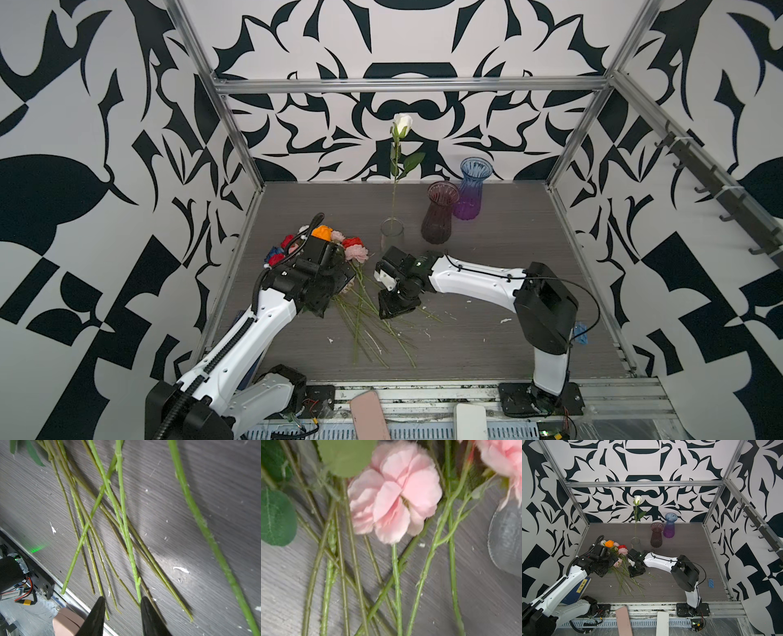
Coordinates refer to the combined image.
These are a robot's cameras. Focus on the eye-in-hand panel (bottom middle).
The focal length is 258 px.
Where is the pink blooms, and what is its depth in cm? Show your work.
Position in the image: (395, 491)
Endpoints: (366, 533), (426, 451)
Size in pixels = √((426 - 366)² + (533 - 451)²) = 102 px
Physical size ≈ 6.7 cm
Depth = focal length × physical size / size in pixels = 258 × 6.7 / 102 = 16.9 cm
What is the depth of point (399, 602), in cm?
23.7
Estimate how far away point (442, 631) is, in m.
0.277
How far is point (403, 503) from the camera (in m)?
0.174
